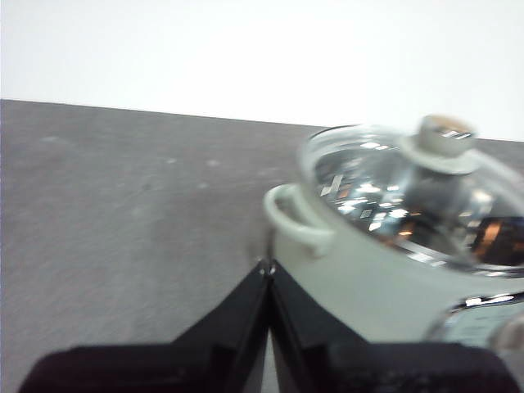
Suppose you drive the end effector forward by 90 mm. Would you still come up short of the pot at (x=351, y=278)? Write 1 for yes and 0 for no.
1
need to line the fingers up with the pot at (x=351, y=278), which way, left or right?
right
